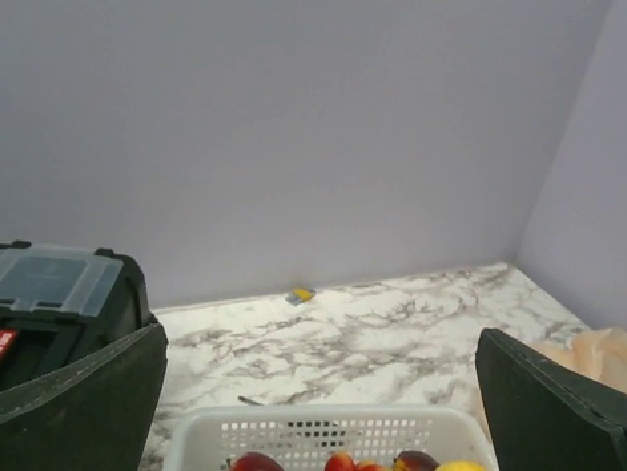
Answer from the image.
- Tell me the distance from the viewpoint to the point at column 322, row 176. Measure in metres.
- roughly 0.87 m
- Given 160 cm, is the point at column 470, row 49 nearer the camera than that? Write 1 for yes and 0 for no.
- 1
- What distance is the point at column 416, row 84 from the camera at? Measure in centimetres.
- roughly 85 cm
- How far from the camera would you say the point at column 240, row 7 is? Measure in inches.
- roughly 27 in
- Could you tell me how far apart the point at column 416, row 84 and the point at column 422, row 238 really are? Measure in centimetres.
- roughly 31 cm
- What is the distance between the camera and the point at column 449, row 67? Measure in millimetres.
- roughly 856 mm
